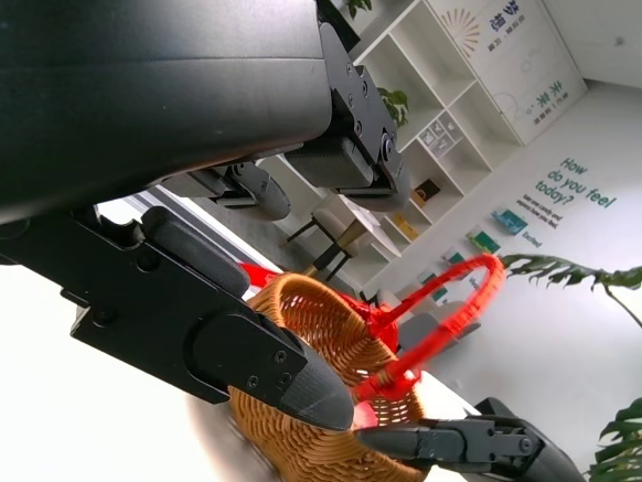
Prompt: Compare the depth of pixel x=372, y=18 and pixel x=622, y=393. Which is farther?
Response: Pixel x=372, y=18.

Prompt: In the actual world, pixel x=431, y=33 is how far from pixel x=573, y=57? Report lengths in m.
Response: 1.24 metres.

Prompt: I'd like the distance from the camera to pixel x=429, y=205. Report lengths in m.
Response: 4.50 metres.

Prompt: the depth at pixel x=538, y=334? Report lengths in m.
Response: 2.94 metres.

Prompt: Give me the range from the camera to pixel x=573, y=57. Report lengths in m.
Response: 3.71 metres.

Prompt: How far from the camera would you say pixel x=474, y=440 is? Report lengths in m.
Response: 0.25 metres.

